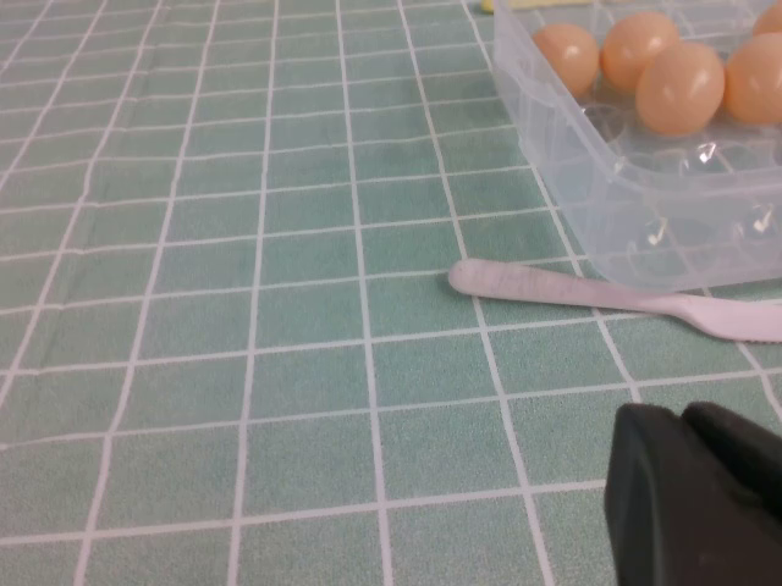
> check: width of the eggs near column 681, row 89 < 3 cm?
no
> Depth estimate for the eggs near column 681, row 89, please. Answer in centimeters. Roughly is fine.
38 cm
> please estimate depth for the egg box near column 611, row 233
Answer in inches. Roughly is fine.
12 in
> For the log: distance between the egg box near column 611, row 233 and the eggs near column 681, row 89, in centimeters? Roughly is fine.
13 cm
